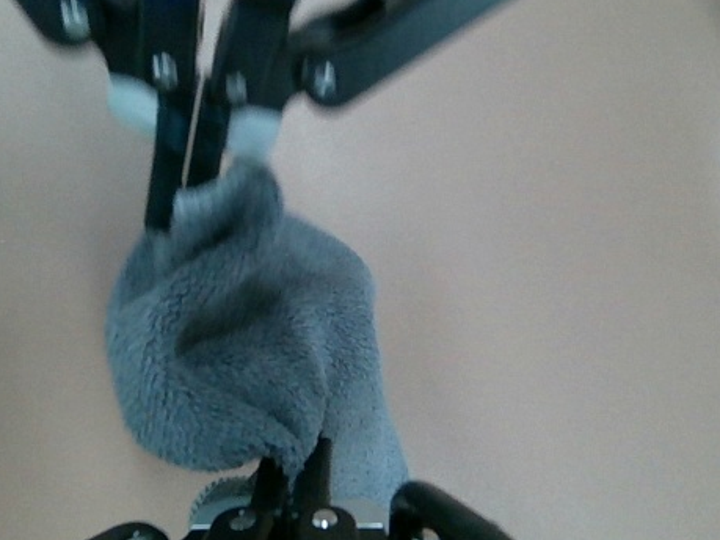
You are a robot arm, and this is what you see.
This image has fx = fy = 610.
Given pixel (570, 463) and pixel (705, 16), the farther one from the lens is pixel (705, 16).
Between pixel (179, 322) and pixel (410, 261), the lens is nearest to pixel (179, 322).
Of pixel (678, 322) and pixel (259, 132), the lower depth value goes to pixel (259, 132).
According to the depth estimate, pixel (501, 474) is 41.6 centimetres from the camera.
